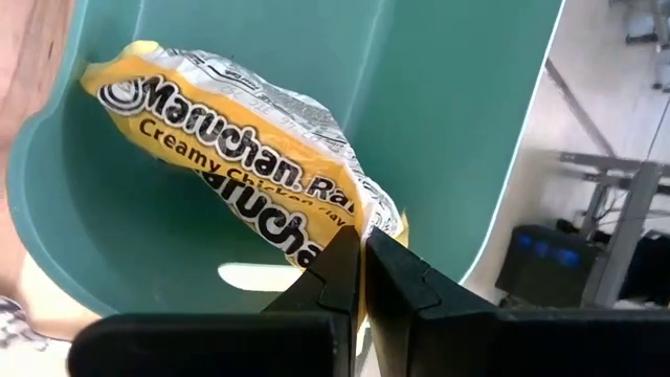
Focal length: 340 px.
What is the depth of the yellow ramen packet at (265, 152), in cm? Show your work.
True size ≈ 9.2 cm
Edges: (127, 47), (369, 232)
Size in the image = √((369 − 127)² + (232 − 47)²) = 305 px
Distance = focal length × true size ÷ size in the image = 340 × 9.2 ÷ 305 = 10.3 cm
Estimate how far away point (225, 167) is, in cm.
10.4
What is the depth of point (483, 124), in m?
0.182
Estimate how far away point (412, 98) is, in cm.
21.8
